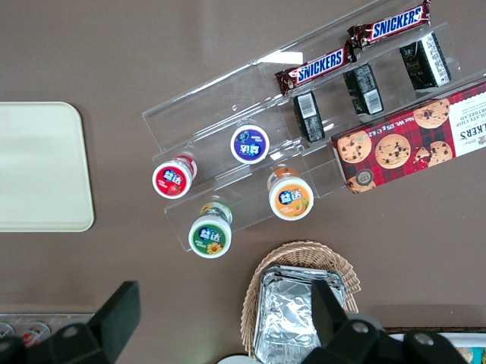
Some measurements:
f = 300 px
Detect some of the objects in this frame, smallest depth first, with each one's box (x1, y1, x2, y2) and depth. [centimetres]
1. green lid jar: [188, 202, 232, 259]; 39.5 cm
2. blue lid jar: [230, 124, 270, 165]; 39.6 cm
3. Snickers candy bar: [343, 64, 383, 115]; 43.1 cm
4. Snickers candy bar: [293, 92, 325, 143]; 44.5 cm
5. Snickers candy bar: [275, 41, 356, 96]; 47.0 cm
6. silver foil package: [254, 265, 346, 364]; 55.1 cm
7. clear acrylic display stand: [143, 0, 462, 250]; 55.6 cm
8. brown wicker basket: [241, 241, 361, 356]; 59.7 cm

